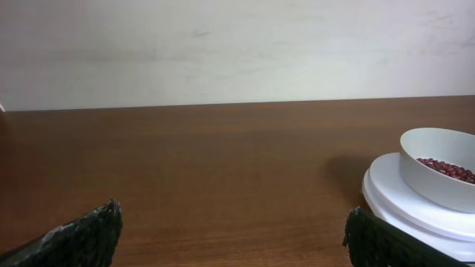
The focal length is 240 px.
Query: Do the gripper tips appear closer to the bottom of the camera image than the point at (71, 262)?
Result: no
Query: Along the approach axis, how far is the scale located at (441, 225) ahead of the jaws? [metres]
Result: 0.111 m
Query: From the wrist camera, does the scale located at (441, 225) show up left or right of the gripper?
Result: right
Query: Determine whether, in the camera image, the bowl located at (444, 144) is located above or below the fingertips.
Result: above
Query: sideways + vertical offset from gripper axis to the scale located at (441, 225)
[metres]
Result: right by 0.212 m, down by 0.123 m
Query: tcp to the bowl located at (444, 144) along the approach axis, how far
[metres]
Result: 0.211 m
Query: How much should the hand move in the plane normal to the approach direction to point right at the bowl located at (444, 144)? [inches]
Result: right by 10.9 in, down by 3.2 in
